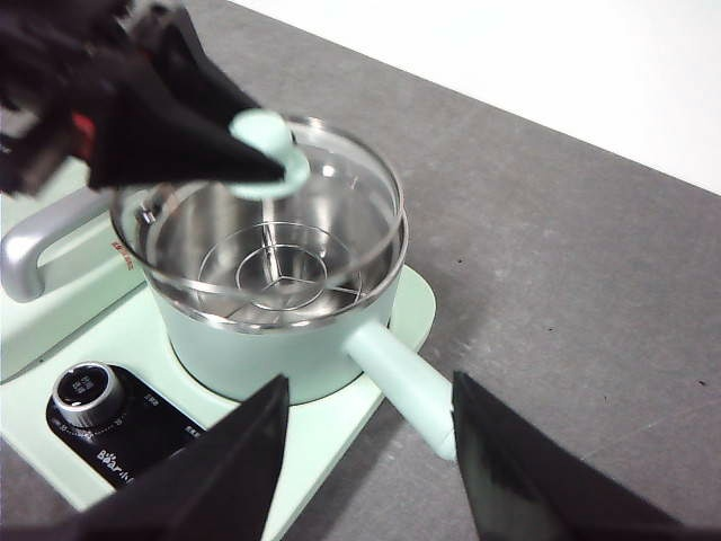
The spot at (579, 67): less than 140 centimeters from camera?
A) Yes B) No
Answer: A)
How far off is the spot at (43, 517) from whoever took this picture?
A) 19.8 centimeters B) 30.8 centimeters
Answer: B)
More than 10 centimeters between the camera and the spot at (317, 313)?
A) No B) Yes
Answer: B)
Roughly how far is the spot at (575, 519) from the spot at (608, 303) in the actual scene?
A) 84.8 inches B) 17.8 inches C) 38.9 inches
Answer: B)
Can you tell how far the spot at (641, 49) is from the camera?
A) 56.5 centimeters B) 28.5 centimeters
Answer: A)
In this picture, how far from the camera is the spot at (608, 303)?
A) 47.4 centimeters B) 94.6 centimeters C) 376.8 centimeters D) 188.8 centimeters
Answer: A)
